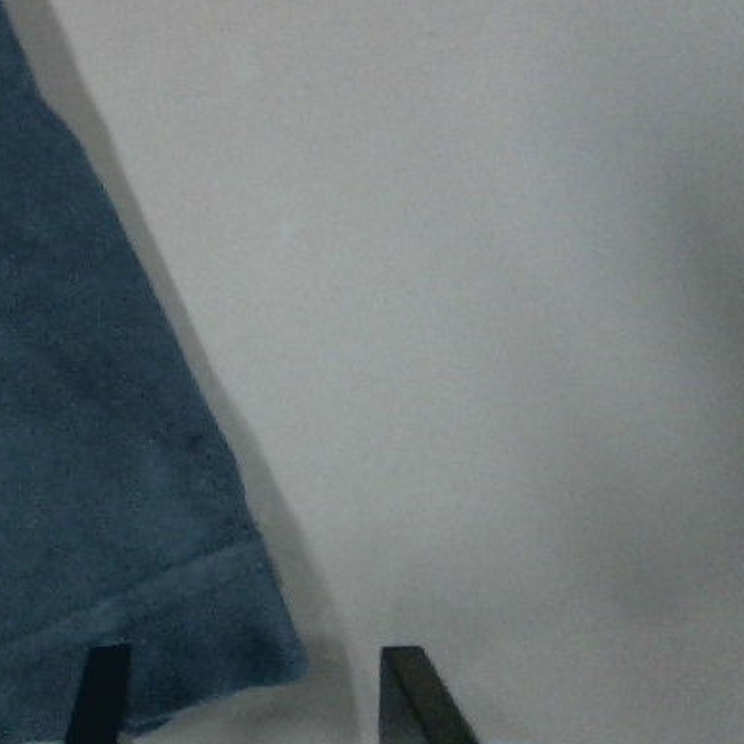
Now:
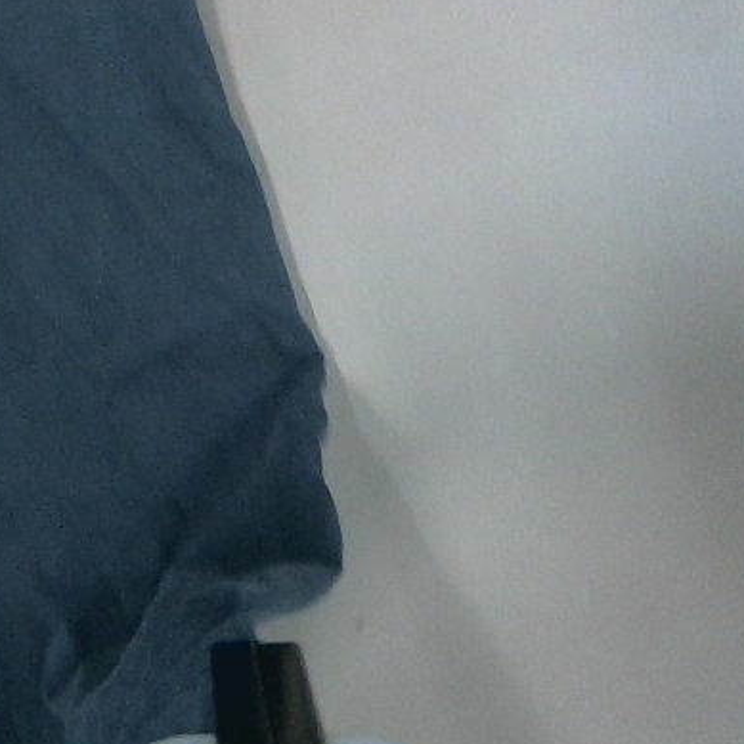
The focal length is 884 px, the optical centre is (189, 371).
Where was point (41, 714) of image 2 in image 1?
out of view
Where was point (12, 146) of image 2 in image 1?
out of view
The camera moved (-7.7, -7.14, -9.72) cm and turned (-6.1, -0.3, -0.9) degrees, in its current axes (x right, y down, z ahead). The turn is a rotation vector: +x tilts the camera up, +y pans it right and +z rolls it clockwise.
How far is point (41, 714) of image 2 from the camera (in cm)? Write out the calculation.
Same point in image 1: out of view, so can't triangulate
Depth ≈ 23.3 cm
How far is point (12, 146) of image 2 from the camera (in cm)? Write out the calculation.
Same point in image 1: out of view, so can't triangulate
Depth ≈ 25.5 cm
